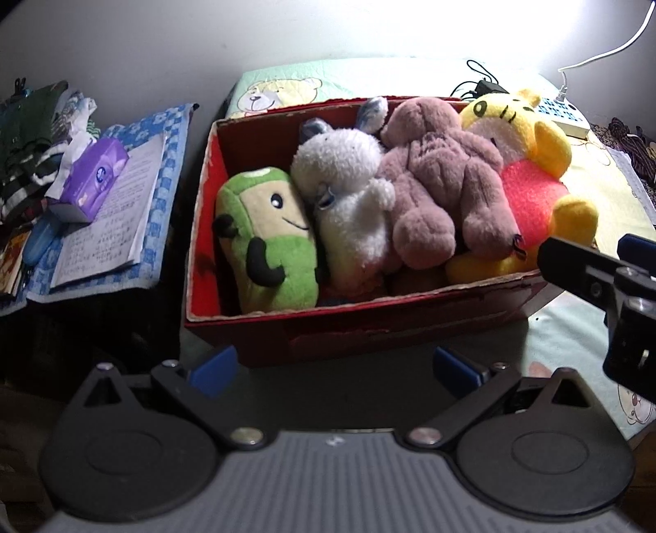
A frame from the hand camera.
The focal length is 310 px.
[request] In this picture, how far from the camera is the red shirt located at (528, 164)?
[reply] Approx. 193 millimetres
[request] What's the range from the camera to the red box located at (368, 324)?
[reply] Approx. 181 millimetres
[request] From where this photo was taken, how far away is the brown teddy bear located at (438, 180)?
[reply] Approx. 197 millimetres
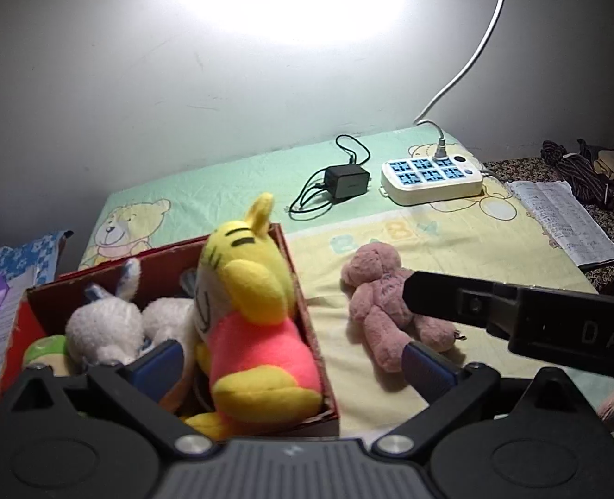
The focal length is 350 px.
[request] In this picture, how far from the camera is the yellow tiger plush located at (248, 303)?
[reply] Approx. 214 millimetres
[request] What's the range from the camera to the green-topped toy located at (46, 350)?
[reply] Approx. 242 millimetres
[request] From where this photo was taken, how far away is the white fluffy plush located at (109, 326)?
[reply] Approx. 251 millimetres
